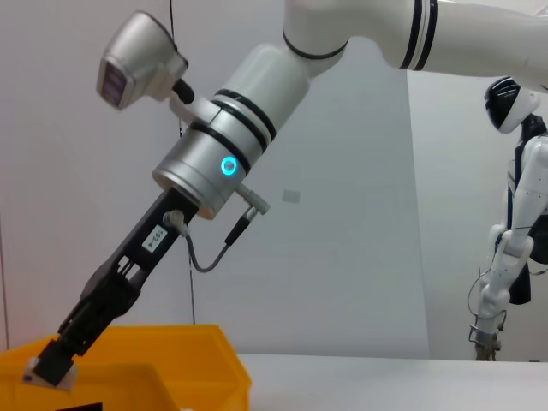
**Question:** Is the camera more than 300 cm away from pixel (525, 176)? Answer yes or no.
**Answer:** No.

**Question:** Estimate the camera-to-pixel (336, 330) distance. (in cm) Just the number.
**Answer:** 86.5

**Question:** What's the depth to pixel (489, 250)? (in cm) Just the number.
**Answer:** 189.7

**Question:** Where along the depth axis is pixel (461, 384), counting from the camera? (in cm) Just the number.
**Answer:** 66.7

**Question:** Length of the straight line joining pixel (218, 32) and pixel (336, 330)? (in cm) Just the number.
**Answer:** 55.4

